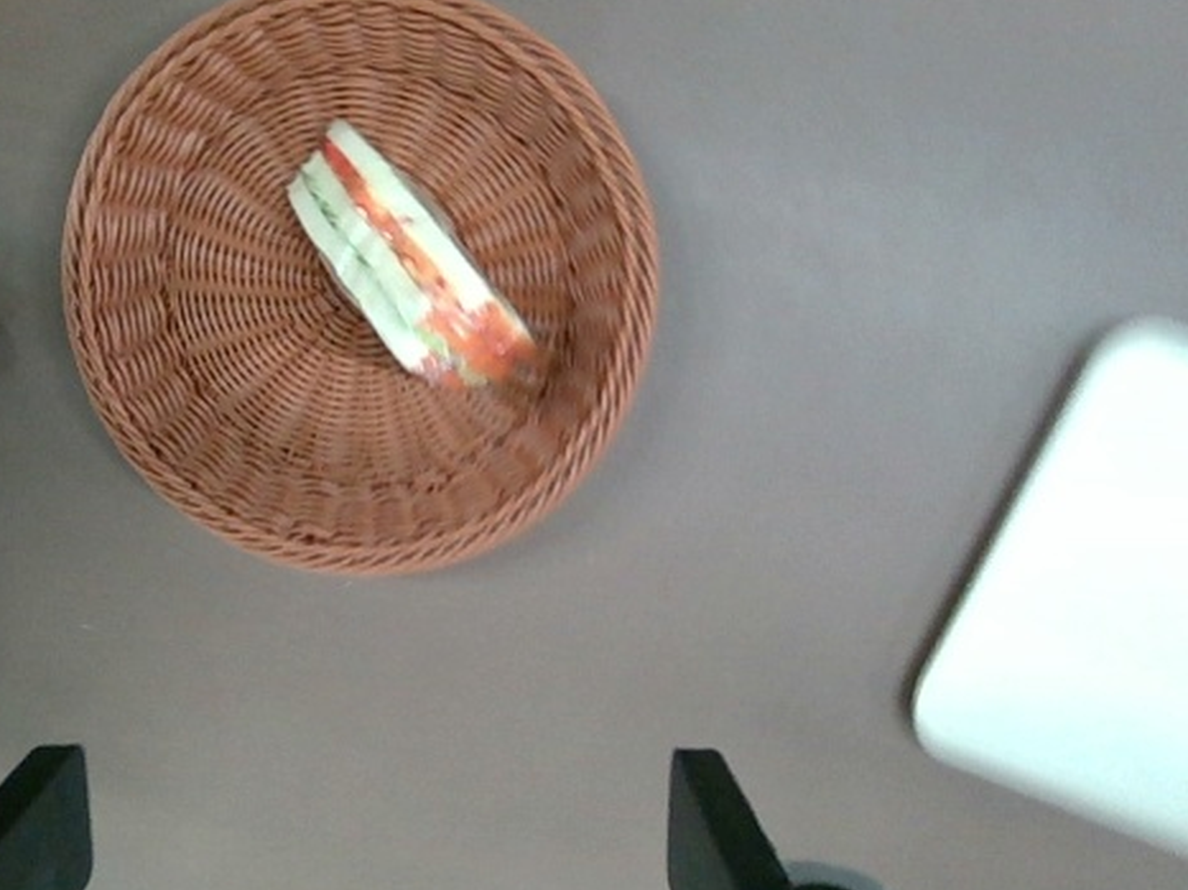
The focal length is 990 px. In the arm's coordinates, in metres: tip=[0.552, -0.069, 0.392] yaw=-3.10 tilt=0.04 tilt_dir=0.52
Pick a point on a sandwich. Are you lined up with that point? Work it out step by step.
Sandwich: pixel (409, 286)
Where the gripper would land: (461, 410)
Offset right in the picture ≈ -0.018 m
Offset up in the picture ≈ 0.070 m
Picture right, in the arm's axes = (cos(yaw), sin(yaw)) = (cos(-3.10), sin(-3.10)) = (-0.999, -0.042)
Picture up, in the arm's axes = (-sin(yaw), cos(yaw)) = (0.042, -0.999)
Move = offset right × picture right + offset up × picture up = -0.018 × (-0.999, -0.042) + 0.070 × (0.042, -0.999) = (0.021, -0.069) m
Goal = tip + move = (0.552, -0.069) + (0.021, -0.069) = (0.573, -0.138) m
Distance to move = √(0.021² + (-0.069)²) = 0.072 m
Lined up (within 0.02 m)? 0.072 ≥ 0.02, so no
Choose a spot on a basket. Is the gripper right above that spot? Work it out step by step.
Basket: pixel (197, 327)
Where the gripper would land: (461, 410)
Offset right in the picture ≈ -0.142 m
Offset up in the picture ≈ 0.047 m
Picture right, in the arm's axes = (cos(yaw), sin(yaw)) = (cos(-3.10), sin(-3.10)) = (-0.999, -0.042)
Picture up, in the arm's axes = (-sin(yaw), cos(yaw)) = (0.042, -0.999)
Move = offset right × picture right + offset up × picture up = -0.142 × (-0.999, -0.042) + 0.047 × (0.042, -0.999) = (0.144, -0.041) m
Goal = tip + move = (0.552, -0.069) + (0.144, -0.041) = (0.696, -0.110) m
Distance to move = √(0.144² + (-0.041)²) = 0.150 m
Lined up (within 0.02 m)? 0.150 ≥ 0.02, so no
